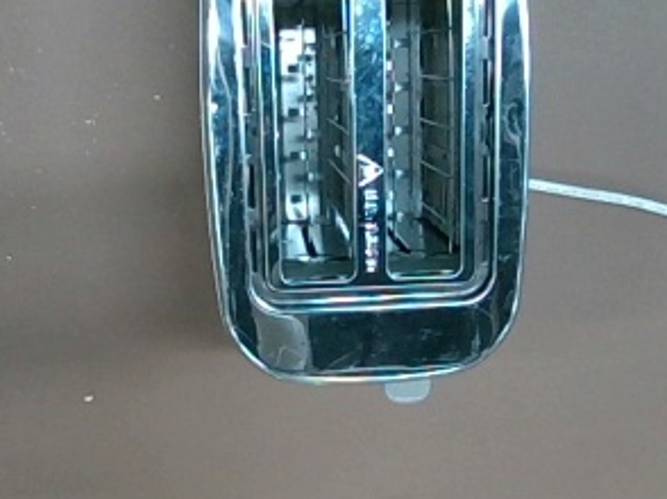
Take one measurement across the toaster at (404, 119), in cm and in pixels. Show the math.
Real size ~ 15.4 cm
Edge pixels: (203, 123), (530, 117)
Size in pixels = sqrt((530 - 203)**2 + (123 - 117)**2) = 327 px
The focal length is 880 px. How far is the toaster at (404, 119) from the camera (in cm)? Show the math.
Depth = focal length * real size / size in pixels = 880 * 15.4 / 327 = 41.4 cm
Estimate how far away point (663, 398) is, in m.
0.636
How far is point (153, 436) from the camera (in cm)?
63.1
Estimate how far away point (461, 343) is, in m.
0.432
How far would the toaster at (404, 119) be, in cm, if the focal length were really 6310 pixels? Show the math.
Depth = focal length * real size / size in pixels = 6310 * 15.4 / 327 = 297.2 cm
